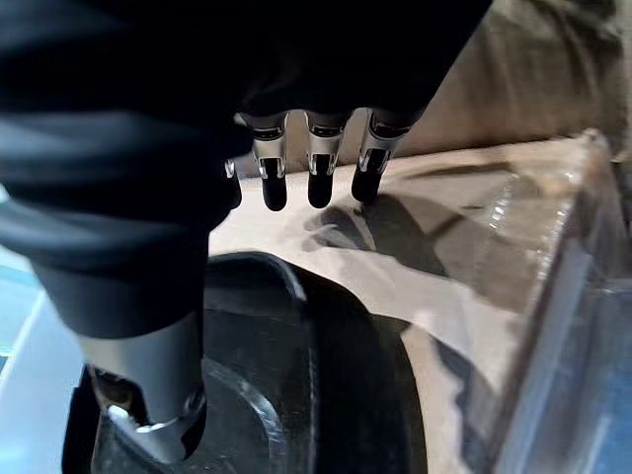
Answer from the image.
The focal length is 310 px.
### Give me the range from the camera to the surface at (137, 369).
73 millimetres

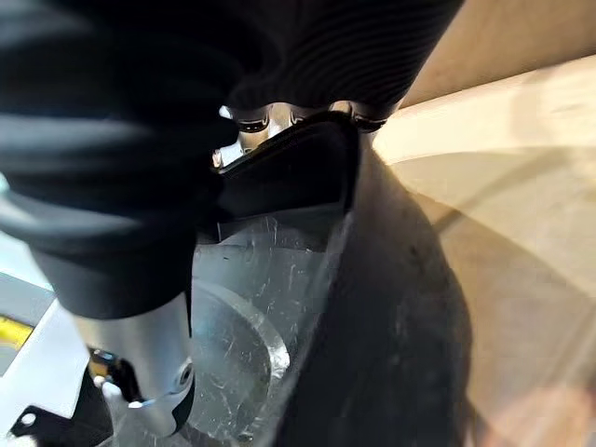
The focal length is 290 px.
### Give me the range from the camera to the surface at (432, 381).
124 millimetres

